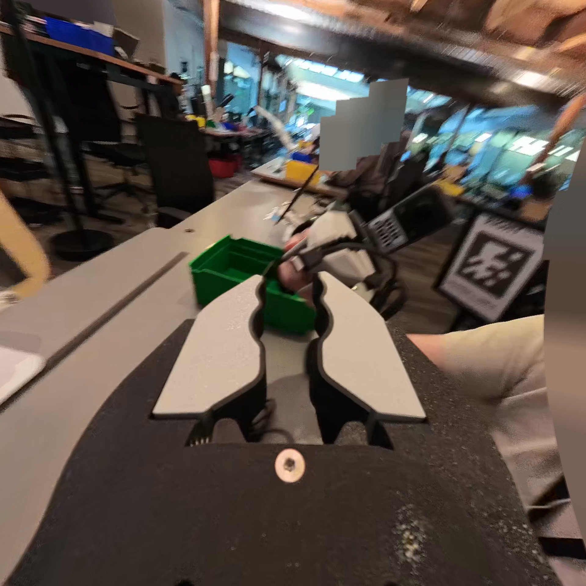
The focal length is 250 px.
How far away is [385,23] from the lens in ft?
13.74

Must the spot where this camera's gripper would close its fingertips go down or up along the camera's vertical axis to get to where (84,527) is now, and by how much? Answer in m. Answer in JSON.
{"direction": "down", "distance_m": 0.048}

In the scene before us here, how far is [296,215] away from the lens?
115.3 cm

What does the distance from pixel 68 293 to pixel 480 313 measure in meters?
1.08

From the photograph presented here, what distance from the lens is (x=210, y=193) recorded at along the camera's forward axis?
1615 millimetres

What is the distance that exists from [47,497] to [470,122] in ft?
22.91

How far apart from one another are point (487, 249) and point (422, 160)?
1803mm

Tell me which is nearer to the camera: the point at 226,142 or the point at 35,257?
the point at 35,257

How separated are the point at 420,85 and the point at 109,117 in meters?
5.41

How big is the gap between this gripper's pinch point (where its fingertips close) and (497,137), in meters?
6.79

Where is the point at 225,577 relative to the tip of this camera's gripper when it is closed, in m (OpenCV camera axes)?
(-0.009, 0.051, -0.107)

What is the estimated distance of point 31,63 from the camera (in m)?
1.25

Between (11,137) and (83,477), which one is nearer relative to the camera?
(83,477)

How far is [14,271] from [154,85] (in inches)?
111.14

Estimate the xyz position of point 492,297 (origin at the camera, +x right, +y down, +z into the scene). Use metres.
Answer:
(0.590, 0.012, 0.727)

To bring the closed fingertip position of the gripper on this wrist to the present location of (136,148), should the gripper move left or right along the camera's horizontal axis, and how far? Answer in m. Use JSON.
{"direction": "left", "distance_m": 1.595}

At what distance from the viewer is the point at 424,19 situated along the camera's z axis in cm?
407.1

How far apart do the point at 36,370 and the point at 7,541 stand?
211 mm

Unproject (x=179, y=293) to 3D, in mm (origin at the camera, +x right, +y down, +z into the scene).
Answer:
(-271, 2, 585)

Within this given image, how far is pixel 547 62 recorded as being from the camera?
4.00 meters

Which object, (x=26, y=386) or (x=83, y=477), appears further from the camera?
(x=26, y=386)

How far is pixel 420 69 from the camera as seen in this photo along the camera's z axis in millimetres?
4643

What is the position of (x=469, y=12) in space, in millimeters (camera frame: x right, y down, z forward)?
(2808, -4476, 3917)

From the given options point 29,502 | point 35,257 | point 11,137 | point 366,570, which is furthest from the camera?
point 11,137

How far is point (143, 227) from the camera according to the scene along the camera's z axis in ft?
7.55

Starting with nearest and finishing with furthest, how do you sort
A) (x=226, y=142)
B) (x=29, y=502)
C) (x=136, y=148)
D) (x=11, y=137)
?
(x=29, y=502), (x=11, y=137), (x=136, y=148), (x=226, y=142)

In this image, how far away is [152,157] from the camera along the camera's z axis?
122.4 centimetres
